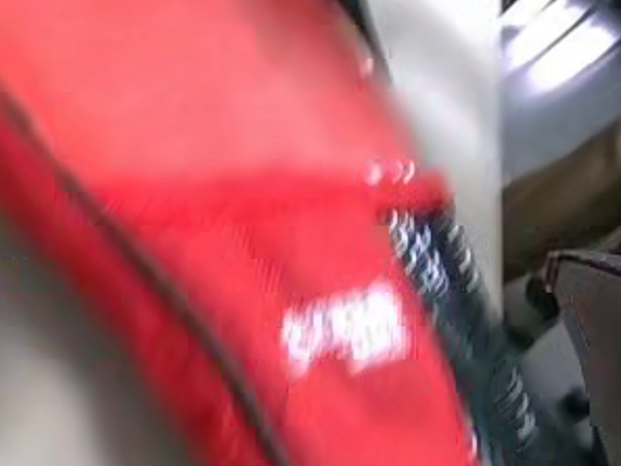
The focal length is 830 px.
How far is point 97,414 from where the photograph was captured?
0.165 m

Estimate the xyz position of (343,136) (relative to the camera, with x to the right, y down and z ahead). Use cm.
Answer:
(0.9, -2.7, 23.3)

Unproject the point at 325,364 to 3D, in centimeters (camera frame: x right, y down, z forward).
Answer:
(0.3, 2.8, 17.9)

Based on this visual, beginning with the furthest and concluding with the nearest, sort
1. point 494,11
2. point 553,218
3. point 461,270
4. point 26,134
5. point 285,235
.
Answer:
point 553,218, point 494,11, point 461,270, point 285,235, point 26,134

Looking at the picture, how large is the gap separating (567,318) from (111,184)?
0.302 feet

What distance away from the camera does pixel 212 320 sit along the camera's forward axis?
0.160m

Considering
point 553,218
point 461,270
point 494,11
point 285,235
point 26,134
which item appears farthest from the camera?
point 553,218

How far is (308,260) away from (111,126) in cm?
5.4

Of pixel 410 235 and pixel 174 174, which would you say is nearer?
pixel 174 174

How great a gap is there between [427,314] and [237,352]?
7.3 centimetres

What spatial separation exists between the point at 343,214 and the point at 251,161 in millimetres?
30

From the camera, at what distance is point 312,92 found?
0.236 metres

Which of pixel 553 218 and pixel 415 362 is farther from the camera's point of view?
pixel 553 218

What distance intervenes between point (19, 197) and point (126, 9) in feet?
0.224

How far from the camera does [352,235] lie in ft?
0.688

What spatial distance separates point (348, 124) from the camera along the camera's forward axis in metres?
0.239

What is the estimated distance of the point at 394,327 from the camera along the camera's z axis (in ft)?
0.664

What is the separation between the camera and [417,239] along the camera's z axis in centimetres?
23.2

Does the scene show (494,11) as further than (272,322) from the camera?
Yes

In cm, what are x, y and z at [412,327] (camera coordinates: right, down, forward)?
(2.4, 2.3, 20.8)

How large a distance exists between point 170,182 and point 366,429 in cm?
6.7

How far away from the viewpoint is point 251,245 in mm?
181

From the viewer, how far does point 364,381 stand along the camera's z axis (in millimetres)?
186
